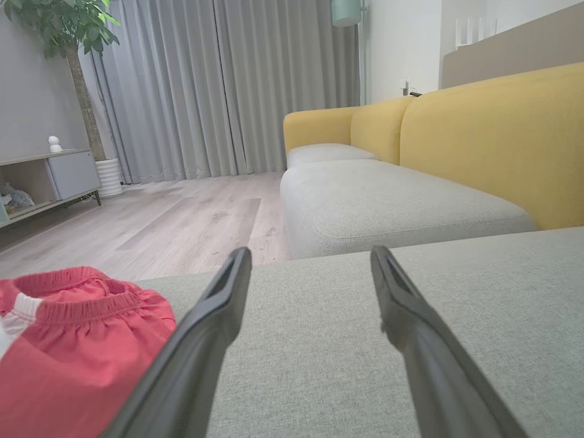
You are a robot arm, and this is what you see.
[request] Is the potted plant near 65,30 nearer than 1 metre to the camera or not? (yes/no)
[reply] No.
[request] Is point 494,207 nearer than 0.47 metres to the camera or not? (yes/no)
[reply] No.
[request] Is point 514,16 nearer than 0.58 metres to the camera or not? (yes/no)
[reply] No.
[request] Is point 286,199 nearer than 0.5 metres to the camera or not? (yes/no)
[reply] No.
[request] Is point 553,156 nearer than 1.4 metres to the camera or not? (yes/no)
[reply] Yes.
